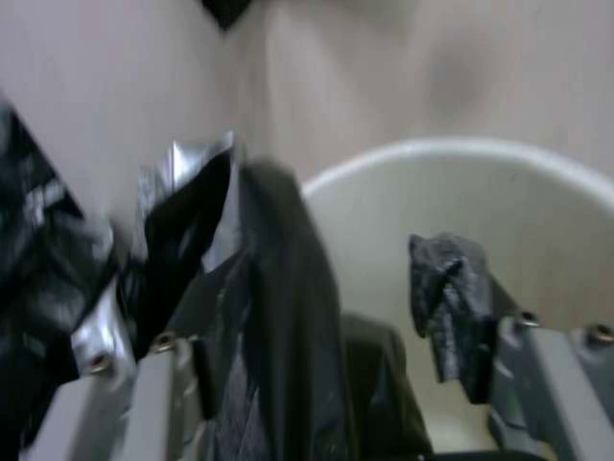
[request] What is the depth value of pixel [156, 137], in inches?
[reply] 20.3
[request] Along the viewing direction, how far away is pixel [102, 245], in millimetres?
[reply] 542
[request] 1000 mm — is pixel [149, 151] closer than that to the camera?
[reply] yes
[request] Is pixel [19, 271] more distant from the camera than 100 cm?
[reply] no
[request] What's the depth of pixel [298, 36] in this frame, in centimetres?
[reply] 39.6
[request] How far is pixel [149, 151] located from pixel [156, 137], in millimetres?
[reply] 28
